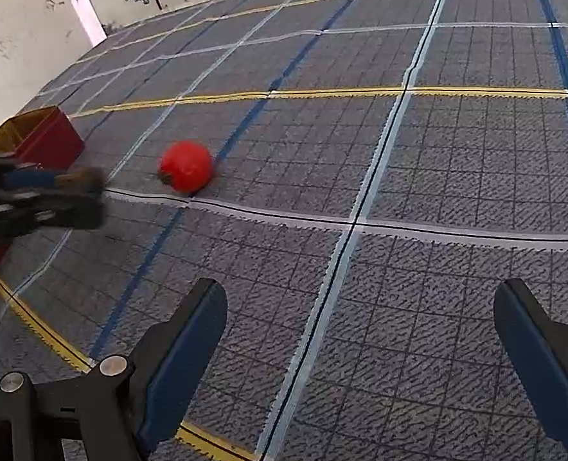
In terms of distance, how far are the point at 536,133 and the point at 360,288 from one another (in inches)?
4.76

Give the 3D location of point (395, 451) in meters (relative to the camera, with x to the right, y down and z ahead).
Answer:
(0.031, 0.071, 0.109)

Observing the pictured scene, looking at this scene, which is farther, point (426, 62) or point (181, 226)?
point (426, 62)

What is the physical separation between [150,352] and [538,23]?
0.335 m

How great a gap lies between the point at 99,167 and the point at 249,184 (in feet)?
0.540

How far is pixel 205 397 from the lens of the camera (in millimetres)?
145

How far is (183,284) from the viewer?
0.615ft

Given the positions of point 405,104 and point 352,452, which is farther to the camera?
point 405,104

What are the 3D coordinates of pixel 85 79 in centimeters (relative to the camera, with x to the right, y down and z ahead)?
(-33.3, -22.5, 55.3)

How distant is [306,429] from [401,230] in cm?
9.0

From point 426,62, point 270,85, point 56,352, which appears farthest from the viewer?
point 270,85

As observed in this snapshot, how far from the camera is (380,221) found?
170 mm

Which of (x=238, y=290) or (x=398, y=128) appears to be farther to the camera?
(x=398, y=128)

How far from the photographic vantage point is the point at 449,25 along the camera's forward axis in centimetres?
27.3

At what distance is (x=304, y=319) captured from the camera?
0.503 ft

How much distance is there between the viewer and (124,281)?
204 mm

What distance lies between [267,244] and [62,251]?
6.41 inches

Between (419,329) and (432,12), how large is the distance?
298 mm

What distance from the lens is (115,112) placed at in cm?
38.6

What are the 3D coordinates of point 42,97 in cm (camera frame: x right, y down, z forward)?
(-47.5, -22.6, 62.6)

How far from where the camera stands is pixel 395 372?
0.414 feet

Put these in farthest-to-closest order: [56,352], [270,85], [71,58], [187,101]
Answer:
[71,58], [187,101], [270,85], [56,352]

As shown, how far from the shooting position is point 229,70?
0.344 m
